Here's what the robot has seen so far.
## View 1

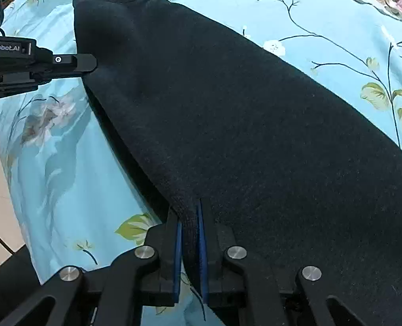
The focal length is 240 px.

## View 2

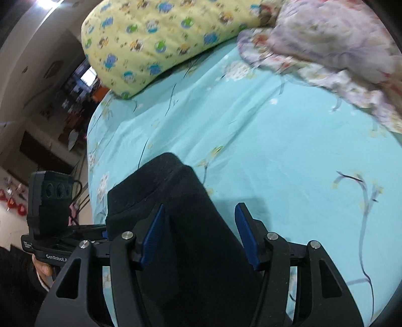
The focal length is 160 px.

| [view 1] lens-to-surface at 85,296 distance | 2.5 inches |
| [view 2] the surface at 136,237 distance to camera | 3.0 inches |
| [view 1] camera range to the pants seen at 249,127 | 6.0 inches |
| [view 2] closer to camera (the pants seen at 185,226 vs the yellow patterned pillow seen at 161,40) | the pants |
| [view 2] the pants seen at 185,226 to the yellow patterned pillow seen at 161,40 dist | 12.8 inches |
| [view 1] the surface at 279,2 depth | 10.2 inches |
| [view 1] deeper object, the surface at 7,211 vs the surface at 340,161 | the surface at 7,211 |
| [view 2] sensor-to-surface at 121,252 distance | 2.4 inches |
